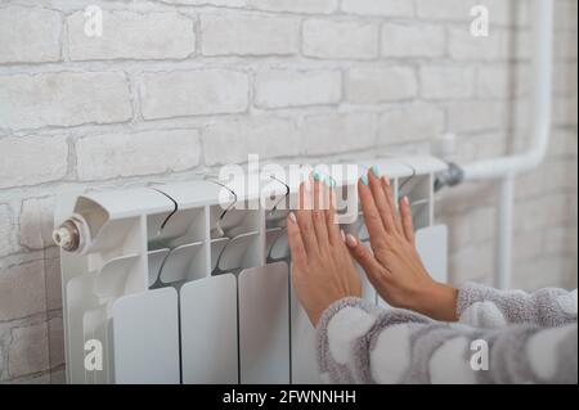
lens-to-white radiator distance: 1.50 metres
